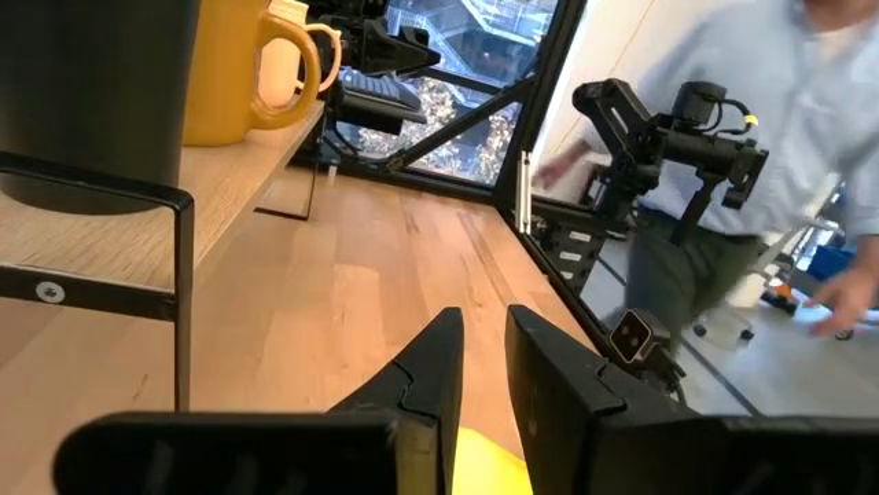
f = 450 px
1. Distance of the black cup from the gripper fingertips?
(A) 0.163 meters
(B) 0.116 meters
A
